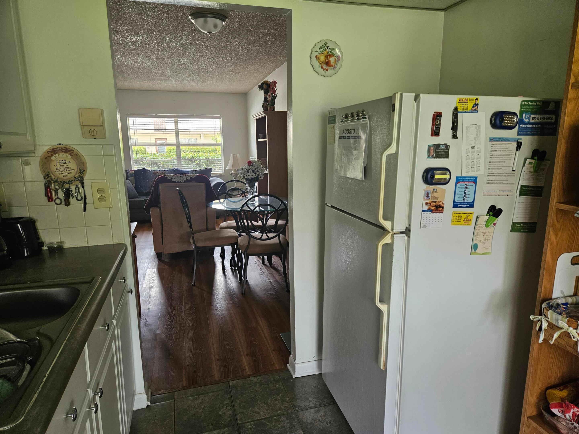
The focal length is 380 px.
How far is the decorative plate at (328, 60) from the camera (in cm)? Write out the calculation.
Endpoints: (326, 39), (326, 76)
True size ≈ 19.4 cm
Size in the image = 76 - 39 = 37 px
Depth = focal length × true size / size in the image = 380 × 19.4 / 37 = 199.2 cm
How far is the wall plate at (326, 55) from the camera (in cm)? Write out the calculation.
Endpoints: (327, 39), (327, 76)
True size ≈ 19.4 cm
Size in the image = 76 - 39 = 37 px
Depth = focal length × true size / size in the image = 380 × 19.4 / 37 = 199.2 cm
